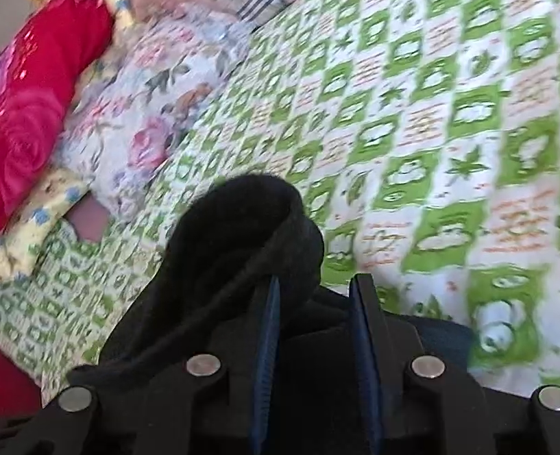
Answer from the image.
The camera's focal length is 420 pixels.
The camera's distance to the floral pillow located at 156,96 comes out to sixty-six centimetres.
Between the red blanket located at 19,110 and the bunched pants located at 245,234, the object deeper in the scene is the red blanket.
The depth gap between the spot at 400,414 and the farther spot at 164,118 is fifty-eight centimetres.
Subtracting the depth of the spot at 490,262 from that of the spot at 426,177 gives seven centimetres.
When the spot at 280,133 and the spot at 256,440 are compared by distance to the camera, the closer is the spot at 256,440.
